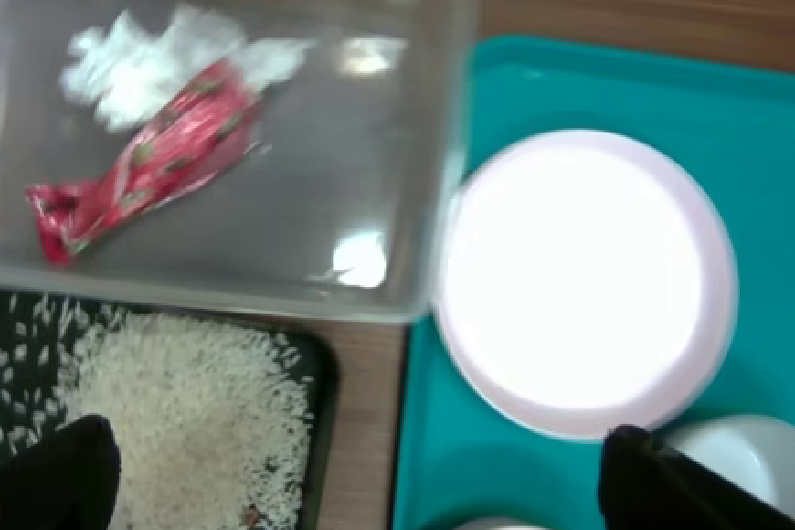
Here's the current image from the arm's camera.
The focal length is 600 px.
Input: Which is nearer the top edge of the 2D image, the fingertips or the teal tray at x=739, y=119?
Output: the teal tray at x=739, y=119
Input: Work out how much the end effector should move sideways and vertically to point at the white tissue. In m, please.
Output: 0.122 to the left and 0.014 up
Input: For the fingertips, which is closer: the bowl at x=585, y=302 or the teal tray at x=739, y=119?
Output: bowl
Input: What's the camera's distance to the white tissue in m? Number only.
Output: 0.316
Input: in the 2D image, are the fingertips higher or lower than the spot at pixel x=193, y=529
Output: higher
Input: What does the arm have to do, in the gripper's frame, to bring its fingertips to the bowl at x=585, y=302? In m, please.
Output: 0.142 to the right, 0.130 down and 0.249 forward
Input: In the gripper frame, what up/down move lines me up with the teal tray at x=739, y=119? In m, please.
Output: 0.030 down
